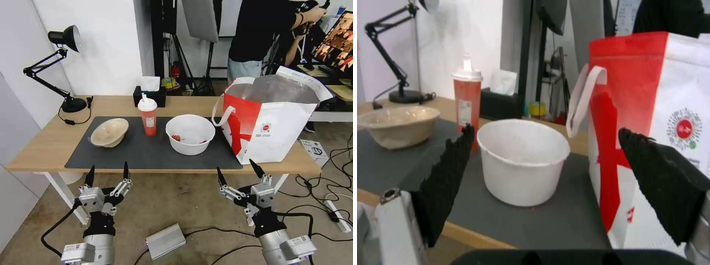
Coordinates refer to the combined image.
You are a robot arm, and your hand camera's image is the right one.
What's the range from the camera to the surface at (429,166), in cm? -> It's roughly 7.9 centimetres from the lens.
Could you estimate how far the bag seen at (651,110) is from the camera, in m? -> Looks like 0.269 metres.
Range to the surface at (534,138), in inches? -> Maybe 21.7 inches.
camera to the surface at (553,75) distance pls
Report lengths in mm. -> 2248 millimetres.
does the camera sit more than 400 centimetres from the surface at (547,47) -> no
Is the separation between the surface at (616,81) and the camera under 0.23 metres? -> no
